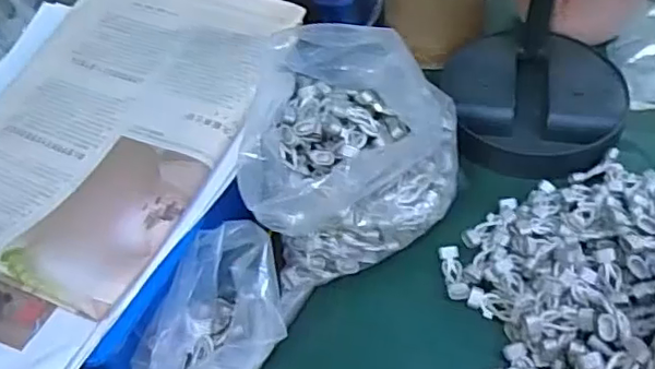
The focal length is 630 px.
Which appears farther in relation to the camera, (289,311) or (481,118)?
(481,118)

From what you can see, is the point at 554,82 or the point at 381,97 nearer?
the point at 381,97

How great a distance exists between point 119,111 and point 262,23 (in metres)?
0.13

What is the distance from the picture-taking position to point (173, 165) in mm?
426

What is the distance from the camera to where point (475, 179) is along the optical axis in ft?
1.70

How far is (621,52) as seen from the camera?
604 mm

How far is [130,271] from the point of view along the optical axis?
0.39 meters

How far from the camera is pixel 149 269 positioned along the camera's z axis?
0.39m

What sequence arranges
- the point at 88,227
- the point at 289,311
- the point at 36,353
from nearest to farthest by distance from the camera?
the point at 36,353 < the point at 88,227 < the point at 289,311

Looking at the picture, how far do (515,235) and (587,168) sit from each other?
0.09 metres

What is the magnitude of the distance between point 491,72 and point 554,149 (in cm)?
10.5

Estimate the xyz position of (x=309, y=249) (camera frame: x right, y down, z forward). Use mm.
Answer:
(-13, 46, 447)

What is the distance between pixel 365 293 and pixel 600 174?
0.22 metres

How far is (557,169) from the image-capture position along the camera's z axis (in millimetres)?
510

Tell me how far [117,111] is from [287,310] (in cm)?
19.1

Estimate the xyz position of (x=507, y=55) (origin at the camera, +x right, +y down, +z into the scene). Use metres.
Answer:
(0.168, -0.121, 0.586)

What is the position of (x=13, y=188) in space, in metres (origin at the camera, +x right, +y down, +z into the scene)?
(-0.208, 0.003, 0.415)

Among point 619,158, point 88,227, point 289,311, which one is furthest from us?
point 619,158

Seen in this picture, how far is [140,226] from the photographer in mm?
400

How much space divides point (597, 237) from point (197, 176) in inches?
11.32

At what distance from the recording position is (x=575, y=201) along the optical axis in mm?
482

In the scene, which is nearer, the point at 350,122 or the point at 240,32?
the point at 350,122

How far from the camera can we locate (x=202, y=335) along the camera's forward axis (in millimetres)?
412
